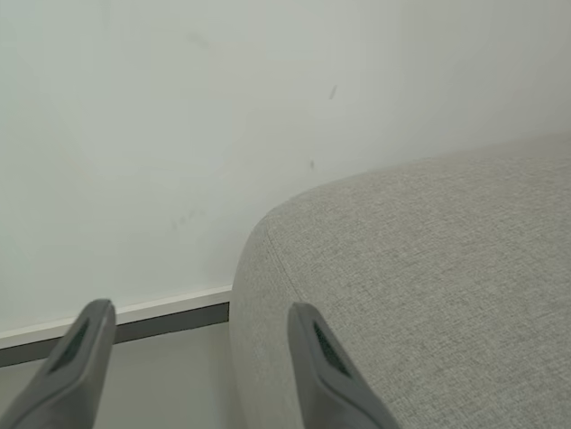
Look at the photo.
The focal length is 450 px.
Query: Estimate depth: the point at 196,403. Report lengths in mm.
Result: ~588 mm
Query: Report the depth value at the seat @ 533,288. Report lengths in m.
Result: ~0.241 m
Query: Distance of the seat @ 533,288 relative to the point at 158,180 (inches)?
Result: ~18.7 in
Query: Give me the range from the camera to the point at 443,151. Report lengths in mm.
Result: ~709 mm
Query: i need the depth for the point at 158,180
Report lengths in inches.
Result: ~23.5 in
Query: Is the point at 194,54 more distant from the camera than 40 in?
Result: No
